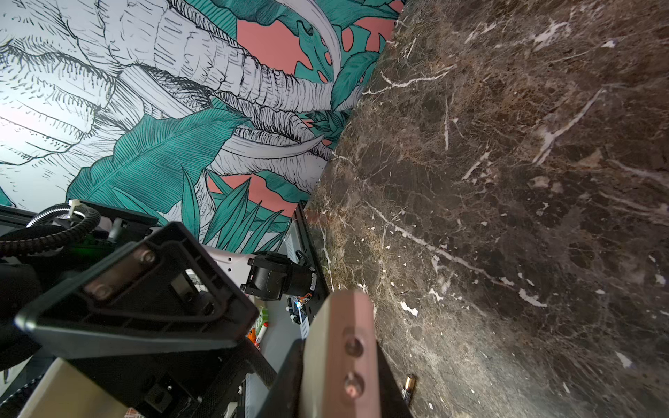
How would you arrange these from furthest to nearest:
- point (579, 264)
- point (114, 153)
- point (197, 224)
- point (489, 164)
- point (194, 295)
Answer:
point (197, 224) → point (114, 153) → point (489, 164) → point (579, 264) → point (194, 295)

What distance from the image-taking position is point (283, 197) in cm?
77.3

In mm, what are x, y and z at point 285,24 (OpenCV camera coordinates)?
(-110, -424, 553)

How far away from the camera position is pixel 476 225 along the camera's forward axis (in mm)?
263

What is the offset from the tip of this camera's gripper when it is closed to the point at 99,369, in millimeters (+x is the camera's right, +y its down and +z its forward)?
(-109, 17, 16)

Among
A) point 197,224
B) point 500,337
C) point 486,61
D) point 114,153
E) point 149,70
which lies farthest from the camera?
point 197,224

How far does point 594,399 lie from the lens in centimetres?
16.1

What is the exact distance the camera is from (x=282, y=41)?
56.7cm

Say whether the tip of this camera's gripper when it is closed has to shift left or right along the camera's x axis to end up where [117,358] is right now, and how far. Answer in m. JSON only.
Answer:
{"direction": "left", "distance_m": 0.107}

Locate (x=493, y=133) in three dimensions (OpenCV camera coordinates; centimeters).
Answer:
(19.1, -9.2, 27.6)

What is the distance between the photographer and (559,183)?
0.211 metres

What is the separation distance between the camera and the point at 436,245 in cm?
30.1

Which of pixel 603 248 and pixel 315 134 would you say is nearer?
pixel 603 248

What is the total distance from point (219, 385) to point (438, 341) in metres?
0.224

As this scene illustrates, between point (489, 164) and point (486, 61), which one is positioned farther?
point (486, 61)

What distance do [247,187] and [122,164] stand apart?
1.003 feet

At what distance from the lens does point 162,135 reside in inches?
23.41

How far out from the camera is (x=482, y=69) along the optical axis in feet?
1.029

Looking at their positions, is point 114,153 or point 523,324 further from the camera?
point 114,153

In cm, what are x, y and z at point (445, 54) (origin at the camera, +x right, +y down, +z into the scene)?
(18.7, -24.8, 38.3)

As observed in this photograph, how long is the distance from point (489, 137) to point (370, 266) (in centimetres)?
23.9

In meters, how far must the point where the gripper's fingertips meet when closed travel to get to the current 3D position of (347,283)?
0.353

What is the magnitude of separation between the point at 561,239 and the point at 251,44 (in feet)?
2.158

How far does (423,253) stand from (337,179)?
334mm

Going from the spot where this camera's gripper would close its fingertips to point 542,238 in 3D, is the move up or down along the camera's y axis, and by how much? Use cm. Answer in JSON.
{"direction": "up", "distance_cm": 3.2}

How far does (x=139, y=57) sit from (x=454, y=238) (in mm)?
705

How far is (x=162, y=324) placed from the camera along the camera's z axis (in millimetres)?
96
